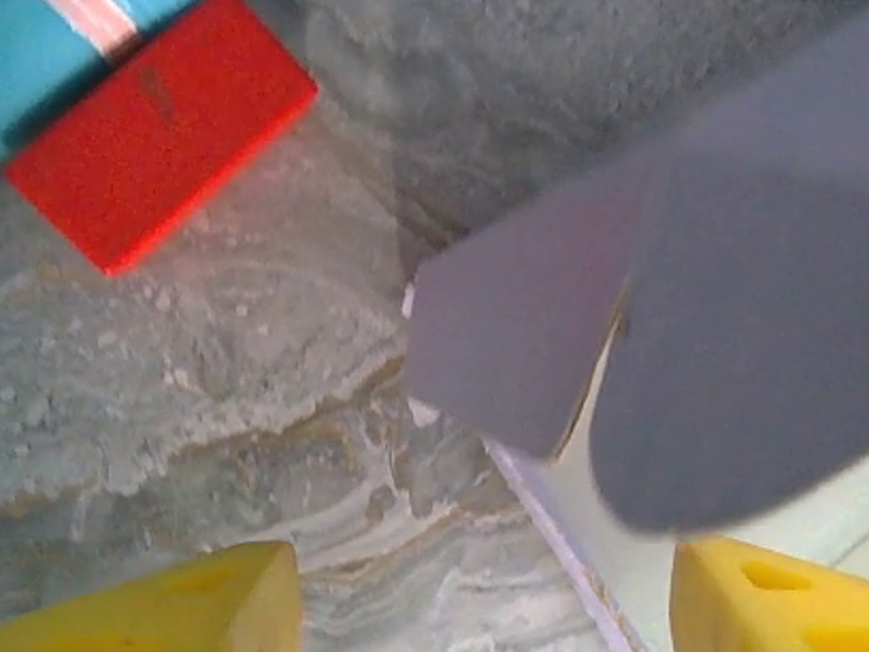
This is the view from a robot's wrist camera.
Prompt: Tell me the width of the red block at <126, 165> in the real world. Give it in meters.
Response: Around 0.031 m

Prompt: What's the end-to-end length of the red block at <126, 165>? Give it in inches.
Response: Around 2.3 in

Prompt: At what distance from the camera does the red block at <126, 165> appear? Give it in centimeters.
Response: Around 17.0 cm

